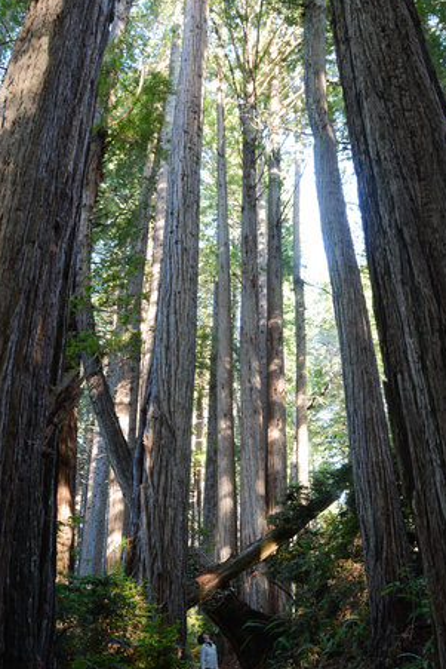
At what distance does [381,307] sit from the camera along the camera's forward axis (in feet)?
8.88

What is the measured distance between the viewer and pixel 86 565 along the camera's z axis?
1833 centimetres

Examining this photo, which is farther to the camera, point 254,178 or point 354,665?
point 254,178

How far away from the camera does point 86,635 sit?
5.02m

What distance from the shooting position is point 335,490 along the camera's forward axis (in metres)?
10.6

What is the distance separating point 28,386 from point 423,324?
1.97m

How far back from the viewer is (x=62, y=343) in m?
3.48

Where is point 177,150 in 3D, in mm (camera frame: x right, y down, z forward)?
(-634, -2547, 7955)

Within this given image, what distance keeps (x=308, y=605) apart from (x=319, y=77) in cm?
937

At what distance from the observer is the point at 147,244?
19.1m

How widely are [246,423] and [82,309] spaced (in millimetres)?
6738

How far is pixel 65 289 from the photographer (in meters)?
3.53

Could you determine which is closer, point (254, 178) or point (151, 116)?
point (151, 116)

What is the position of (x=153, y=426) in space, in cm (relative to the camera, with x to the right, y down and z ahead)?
(-83, 110, 670)

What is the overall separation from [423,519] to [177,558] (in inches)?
177

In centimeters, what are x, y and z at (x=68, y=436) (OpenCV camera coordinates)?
(-230, 153, 843)

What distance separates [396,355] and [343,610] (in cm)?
805

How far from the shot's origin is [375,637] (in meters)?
7.18

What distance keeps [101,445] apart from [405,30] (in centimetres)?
1838

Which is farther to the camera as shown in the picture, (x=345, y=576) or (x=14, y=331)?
(x=345, y=576)

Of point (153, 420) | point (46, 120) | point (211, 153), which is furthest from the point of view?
point (211, 153)

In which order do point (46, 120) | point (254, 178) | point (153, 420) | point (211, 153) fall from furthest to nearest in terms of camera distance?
point (211, 153) → point (254, 178) → point (153, 420) → point (46, 120)

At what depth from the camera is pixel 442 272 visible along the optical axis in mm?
2452
